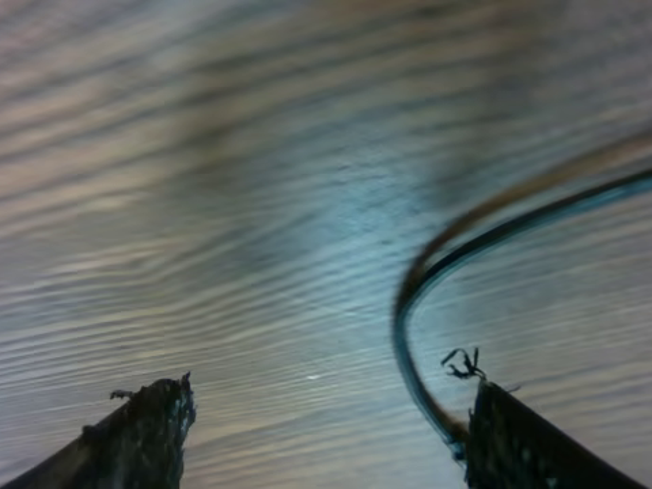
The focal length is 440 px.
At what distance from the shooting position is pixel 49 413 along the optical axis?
7.53 inches

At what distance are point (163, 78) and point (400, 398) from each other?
13.3 centimetres

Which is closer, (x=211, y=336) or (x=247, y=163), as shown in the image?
(x=247, y=163)

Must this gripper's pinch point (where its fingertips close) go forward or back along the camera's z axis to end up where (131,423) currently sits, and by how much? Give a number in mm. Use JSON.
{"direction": "back", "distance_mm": 24}

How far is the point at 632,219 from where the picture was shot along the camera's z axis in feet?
0.36

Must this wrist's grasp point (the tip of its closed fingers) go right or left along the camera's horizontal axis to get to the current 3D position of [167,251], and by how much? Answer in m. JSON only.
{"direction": "left", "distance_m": 0.047}

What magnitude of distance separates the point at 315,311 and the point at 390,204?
4.6 centimetres

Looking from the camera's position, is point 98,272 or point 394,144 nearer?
point 394,144

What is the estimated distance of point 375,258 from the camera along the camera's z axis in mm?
124

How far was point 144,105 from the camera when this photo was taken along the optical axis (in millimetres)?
101

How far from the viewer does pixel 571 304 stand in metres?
0.13

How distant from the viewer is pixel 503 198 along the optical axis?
109mm

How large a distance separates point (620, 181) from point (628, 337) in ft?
0.20

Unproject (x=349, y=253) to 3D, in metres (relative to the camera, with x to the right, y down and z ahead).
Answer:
(0.007, 0.002, 0.124)

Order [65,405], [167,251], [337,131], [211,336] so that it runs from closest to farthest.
1. [337,131]
2. [167,251]
3. [211,336]
4. [65,405]

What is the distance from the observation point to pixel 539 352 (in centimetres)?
14.4

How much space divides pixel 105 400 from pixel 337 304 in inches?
4.46

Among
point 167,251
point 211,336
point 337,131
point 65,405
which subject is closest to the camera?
point 337,131

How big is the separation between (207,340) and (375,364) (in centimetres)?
5.9

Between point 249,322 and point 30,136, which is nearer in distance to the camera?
point 30,136

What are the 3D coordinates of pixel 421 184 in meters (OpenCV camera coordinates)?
(0.024, -0.015, 0.108)

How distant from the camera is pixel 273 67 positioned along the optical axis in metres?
0.09

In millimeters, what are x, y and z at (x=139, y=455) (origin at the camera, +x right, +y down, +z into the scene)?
(-31, 35, 72)

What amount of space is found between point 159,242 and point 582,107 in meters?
0.11

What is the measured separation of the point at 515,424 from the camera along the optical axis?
7.5 centimetres

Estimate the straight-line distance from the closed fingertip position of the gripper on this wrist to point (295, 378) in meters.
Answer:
0.07

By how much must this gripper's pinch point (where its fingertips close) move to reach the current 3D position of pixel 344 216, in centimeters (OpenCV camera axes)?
(0.3, -4.2, 2.1)
